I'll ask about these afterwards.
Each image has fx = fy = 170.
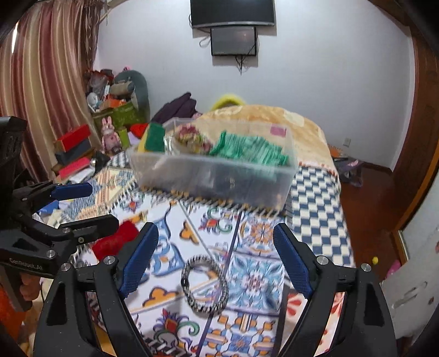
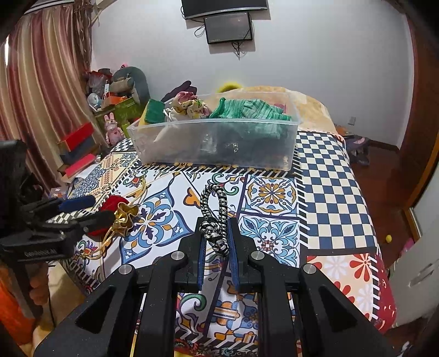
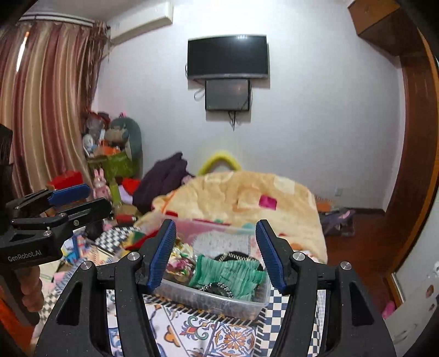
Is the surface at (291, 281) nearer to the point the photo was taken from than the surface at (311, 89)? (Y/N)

Y

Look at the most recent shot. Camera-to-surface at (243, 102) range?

1315mm

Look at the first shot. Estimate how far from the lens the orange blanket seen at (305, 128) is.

718mm

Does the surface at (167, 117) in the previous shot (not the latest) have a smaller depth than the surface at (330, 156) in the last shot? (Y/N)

Y

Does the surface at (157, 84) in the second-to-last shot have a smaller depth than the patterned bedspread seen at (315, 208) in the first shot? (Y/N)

N

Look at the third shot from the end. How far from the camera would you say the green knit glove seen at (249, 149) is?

226mm

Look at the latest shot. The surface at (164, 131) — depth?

1643mm

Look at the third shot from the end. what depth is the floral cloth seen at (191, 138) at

218mm

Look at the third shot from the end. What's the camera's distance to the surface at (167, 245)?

198mm

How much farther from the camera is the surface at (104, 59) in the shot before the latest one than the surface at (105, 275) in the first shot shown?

1275mm

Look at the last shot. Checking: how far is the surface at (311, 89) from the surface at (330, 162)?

715mm

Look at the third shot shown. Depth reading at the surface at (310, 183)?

1504mm

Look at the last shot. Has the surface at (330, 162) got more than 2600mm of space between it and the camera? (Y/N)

N

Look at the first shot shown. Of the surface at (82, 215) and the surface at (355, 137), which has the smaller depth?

the surface at (82, 215)

